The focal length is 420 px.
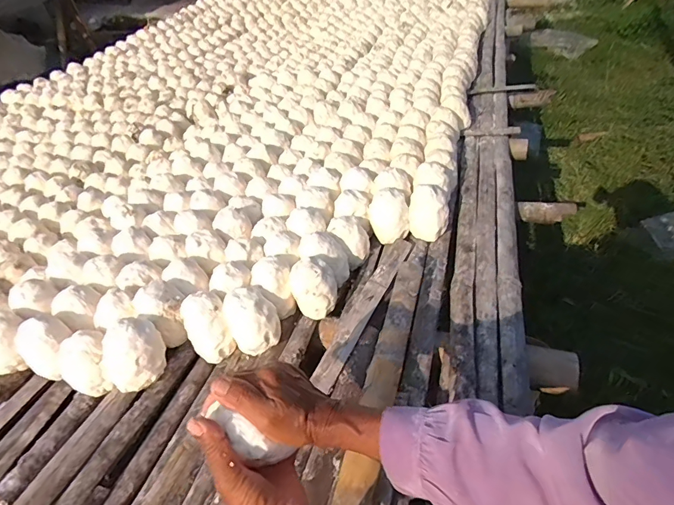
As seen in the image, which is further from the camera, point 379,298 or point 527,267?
point 527,267

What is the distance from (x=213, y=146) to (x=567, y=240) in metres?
1.30

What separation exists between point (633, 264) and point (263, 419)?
141.7 centimetres

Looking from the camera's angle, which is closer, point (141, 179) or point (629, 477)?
point (629, 477)

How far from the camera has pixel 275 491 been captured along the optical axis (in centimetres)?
38.4

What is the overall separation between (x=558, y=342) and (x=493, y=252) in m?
0.70

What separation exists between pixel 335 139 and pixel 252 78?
1.961 feet

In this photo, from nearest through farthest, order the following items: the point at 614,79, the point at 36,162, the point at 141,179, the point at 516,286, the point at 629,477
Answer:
the point at 629,477, the point at 516,286, the point at 141,179, the point at 36,162, the point at 614,79

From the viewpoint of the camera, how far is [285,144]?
3.716 ft

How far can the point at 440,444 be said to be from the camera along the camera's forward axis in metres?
0.37

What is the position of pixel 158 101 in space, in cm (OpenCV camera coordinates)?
(-57.9, -49.3, 142.2)

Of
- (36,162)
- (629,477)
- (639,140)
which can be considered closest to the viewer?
(629,477)

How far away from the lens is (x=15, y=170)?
1.16 meters

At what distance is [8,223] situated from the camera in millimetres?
975

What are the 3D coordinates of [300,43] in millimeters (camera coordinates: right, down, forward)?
(-148, -878, 1777)

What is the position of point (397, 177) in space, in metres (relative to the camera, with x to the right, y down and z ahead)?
(0.131, -0.159, 0.887)

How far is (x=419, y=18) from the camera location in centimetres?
178.1

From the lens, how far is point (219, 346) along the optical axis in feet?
2.36

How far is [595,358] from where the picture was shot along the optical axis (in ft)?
3.99

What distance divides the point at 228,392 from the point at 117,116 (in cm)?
125.6

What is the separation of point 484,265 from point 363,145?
0.47m

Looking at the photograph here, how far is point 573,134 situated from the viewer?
2054 millimetres

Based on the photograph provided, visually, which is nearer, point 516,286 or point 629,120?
point 516,286
